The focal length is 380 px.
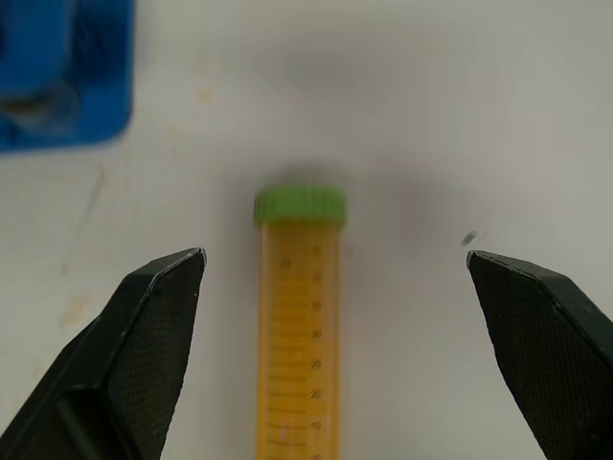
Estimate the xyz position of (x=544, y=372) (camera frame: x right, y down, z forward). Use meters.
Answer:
(0.045, 0.027, 0.070)

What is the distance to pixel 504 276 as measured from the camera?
8.4 centimetres

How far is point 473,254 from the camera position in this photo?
0.100 metres

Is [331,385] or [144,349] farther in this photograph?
[331,385]

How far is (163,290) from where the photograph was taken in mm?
74

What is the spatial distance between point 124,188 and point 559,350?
174 mm

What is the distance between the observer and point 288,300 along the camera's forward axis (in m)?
0.145

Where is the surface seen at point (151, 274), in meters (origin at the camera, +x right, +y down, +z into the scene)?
(-0.029, 0.009, 0.073)

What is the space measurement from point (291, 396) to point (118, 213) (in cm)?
11.2

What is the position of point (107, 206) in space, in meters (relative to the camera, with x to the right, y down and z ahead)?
(-0.091, -0.010, 0.174)

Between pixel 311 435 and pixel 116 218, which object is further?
pixel 116 218

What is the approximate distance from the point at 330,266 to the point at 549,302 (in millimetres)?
87

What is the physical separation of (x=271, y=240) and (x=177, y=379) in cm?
7.7

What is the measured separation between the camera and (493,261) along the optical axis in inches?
3.50

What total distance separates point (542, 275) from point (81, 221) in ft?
0.592

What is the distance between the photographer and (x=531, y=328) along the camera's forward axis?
0.074m

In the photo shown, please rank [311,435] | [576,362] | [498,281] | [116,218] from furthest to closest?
[116,218] > [311,435] > [498,281] > [576,362]

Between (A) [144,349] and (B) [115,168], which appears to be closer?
(A) [144,349]

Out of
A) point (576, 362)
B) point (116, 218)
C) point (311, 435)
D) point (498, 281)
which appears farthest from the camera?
point (116, 218)

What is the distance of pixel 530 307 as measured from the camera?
0.243 ft

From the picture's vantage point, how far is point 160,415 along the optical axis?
69 millimetres

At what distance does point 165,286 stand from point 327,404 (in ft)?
0.304

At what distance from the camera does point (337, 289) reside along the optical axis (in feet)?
0.497
